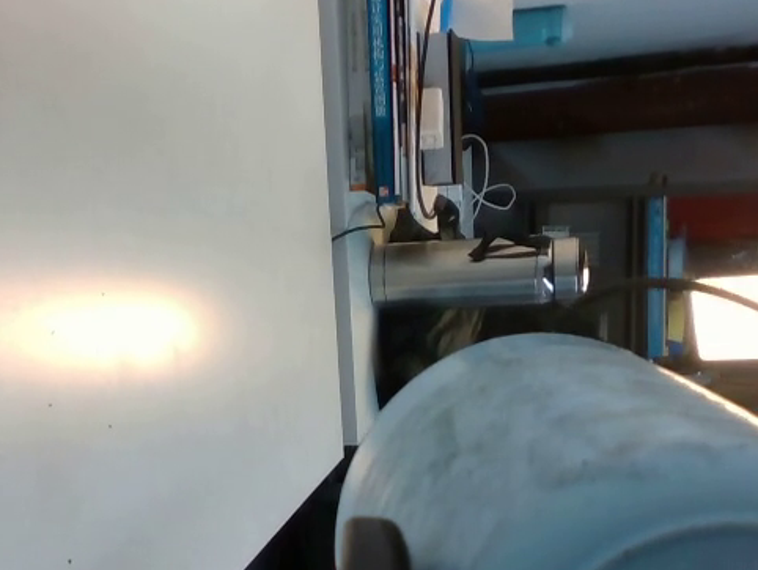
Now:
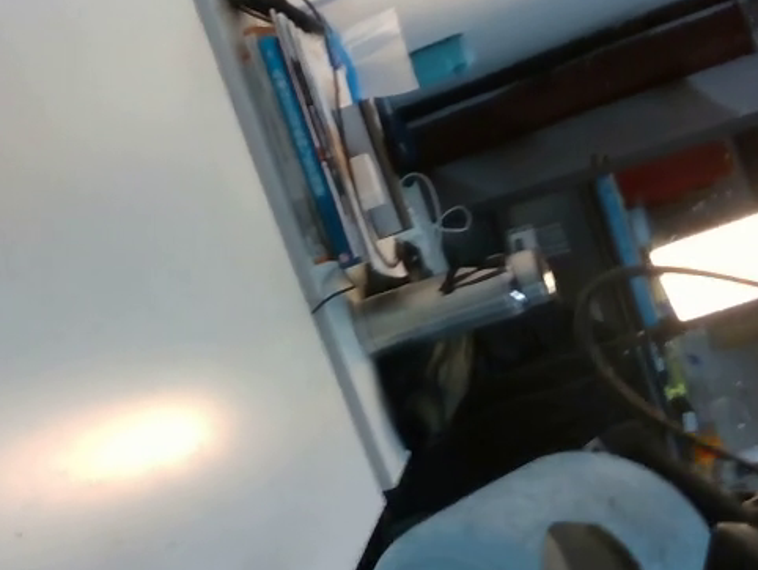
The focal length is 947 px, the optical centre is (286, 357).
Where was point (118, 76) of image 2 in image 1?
out of view
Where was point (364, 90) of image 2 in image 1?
[455, 25]
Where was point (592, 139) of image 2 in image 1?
[657, 158]
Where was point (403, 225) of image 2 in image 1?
[453, 178]
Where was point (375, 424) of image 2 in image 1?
[361, 373]
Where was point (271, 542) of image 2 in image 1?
[222, 460]
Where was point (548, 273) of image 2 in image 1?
[586, 269]
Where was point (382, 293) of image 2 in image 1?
[408, 243]
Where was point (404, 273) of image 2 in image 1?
[436, 229]
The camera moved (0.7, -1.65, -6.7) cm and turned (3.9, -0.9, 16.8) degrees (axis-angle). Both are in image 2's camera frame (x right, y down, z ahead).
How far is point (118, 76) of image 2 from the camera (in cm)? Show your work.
Match in image 1: out of view, so can't triangulate
Depth by eye ~ 75.5 cm
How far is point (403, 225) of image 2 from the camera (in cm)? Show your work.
Match in image 1: (453, 178)
Lens distortion: small
Corrected for the turn = (453, 178) rotated by (-3.9, 0.9, -16.8) degrees = (417, 201)
Parallax in y = 201 - 225 = -24 px
Pixels from centre = 201 - 357 = -156 px
Depth = (focal length * move down - pixels from centre * move ahead) / parallax = (947 * (-1.65) - (-156) * (-6.7)) / (-24) = (-1562.55 - 1045.2) / (-24) = -2607.75 / (-24) = 108.7 cm
